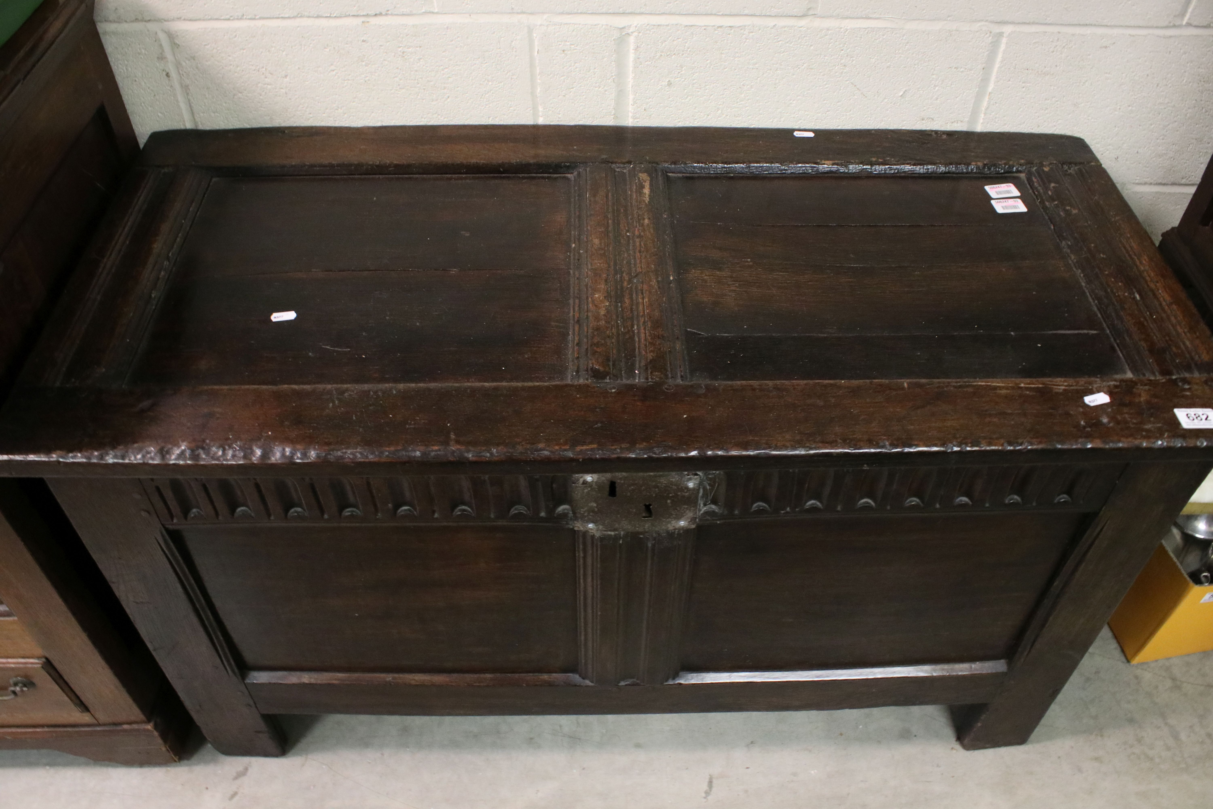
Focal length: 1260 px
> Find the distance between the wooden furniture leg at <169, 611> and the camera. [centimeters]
140cm
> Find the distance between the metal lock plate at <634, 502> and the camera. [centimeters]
127cm
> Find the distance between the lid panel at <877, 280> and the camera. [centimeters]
137cm
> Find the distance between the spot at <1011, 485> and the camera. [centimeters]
129cm
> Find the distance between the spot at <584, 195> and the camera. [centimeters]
147cm
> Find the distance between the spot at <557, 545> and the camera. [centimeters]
135cm
